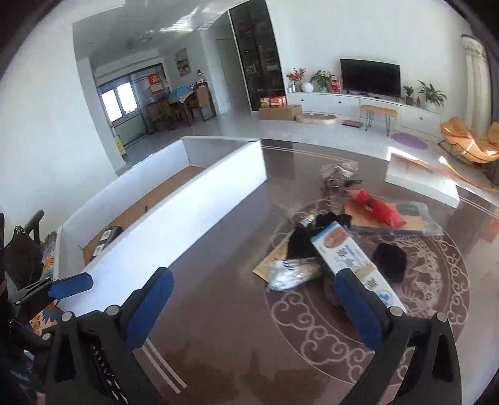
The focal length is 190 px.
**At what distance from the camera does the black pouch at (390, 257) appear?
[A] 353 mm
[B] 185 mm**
[B] 185 mm

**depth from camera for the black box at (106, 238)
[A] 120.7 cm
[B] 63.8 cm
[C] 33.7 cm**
[C] 33.7 cm

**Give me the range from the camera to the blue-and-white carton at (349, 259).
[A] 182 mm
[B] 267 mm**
[A] 182 mm

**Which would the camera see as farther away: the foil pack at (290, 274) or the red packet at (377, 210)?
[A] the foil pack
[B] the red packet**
[B] the red packet

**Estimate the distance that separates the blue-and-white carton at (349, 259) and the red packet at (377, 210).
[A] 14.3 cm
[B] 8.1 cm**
[A] 14.3 cm

